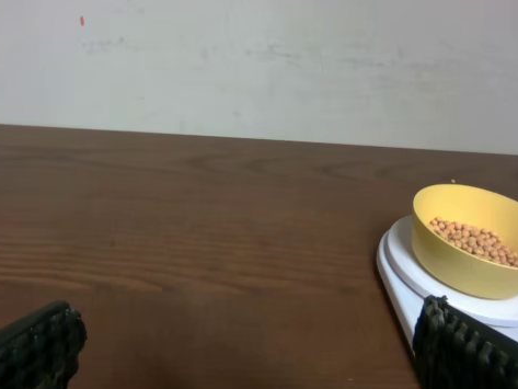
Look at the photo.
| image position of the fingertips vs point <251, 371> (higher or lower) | higher |
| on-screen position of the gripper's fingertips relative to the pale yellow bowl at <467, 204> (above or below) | below |
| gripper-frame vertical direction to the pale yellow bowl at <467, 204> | down |
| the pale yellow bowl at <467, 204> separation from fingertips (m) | 0.33 |
